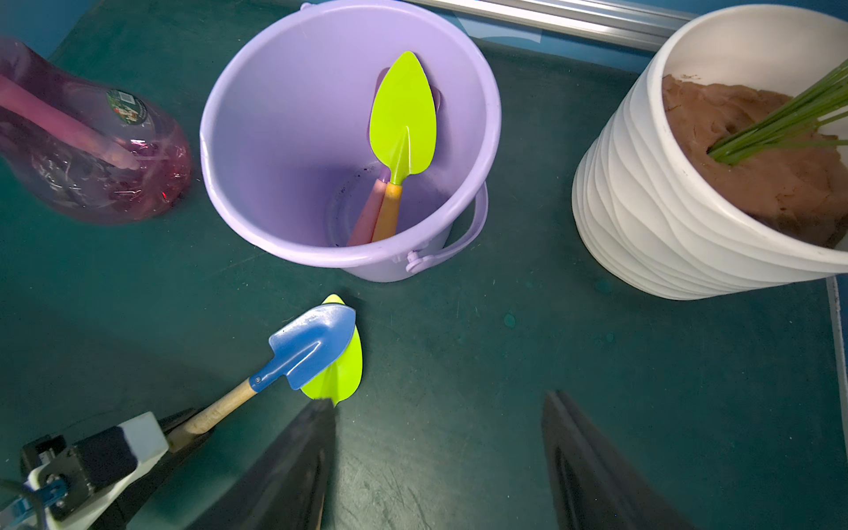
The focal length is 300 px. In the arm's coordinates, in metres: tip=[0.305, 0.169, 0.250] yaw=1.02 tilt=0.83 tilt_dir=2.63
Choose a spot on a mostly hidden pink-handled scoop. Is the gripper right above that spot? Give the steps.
Mostly hidden pink-handled scoop: pixel (367, 216)
Where the gripper would land: (437, 388)
Error right in the picture ≈ -0.077 m
Error up in the picture ≈ 0.164 m
Picture right, in the arm's axes = (cos(yaw), sin(yaw)) = (cos(1.02), sin(1.02)) = (0.523, 0.852)
Picture up, in the arm's axes = (-sin(yaw), cos(yaw)) = (-0.852, 0.523)
Move = error right * picture right + error up * picture up = -0.077 * (0.523, 0.852) + 0.164 * (-0.852, 0.523) = (-0.180, 0.020) m
Target = tip + move = (0.305, 0.169) + (-0.180, 0.020) = (0.125, 0.189) m
Length of the move = sqrt((-0.180)^2 + 0.020^2) = 0.181 m
Lined up (within 0.02 m)? 0.181 >= 0.02, so no
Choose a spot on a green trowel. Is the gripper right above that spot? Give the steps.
Green trowel: pixel (403, 119)
Where the gripper would land: (437, 388)
Error right in the picture ≈ -0.033 m
Error up in the picture ≈ 0.229 m
Picture right, in the arm's axes = (cos(yaw), sin(yaw)) = (cos(1.02), sin(1.02)) = (0.523, 0.852)
Picture up, in the arm's axes = (-sin(yaw), cos(yaw)) = (-0.852, 0.523)
Move = error right * picture right + error up * picture up = -0.033 * (0.523, 0.852) + 0.229 * (-0.852, 0.523) = (-0.212, 0.092) m
Target = tip + move = (0.305, 0.169) + (-0.212, 0.092) = (0.093, 0.261) m
Length of the move = sqrt((-0.212)^2 + 0.092^2) = 0.231 m
Lined up (within 0.02 m)? 0.231 >= 0.02, so no
